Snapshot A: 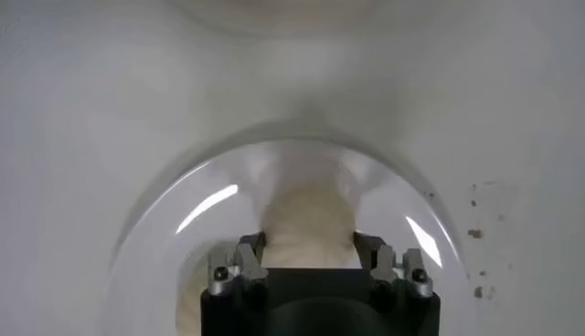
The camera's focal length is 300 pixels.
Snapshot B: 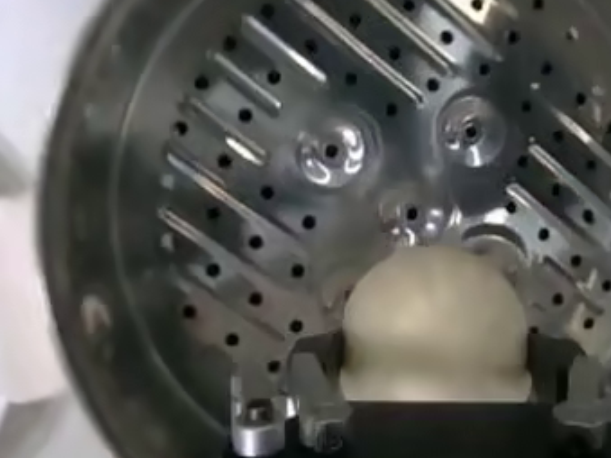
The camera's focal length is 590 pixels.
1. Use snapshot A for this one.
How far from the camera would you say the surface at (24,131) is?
277 millimeters
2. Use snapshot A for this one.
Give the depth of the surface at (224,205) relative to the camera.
268 millimeters
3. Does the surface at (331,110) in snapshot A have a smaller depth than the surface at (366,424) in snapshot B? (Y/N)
N
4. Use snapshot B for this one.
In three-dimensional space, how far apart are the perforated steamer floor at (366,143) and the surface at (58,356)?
161 millimeters
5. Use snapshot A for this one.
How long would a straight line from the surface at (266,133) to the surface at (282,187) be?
58 millimeters
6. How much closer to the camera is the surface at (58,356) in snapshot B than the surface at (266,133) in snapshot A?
56 millimeters
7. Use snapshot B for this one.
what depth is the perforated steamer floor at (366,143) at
295 millimeters
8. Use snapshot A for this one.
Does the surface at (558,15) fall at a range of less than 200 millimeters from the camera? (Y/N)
N
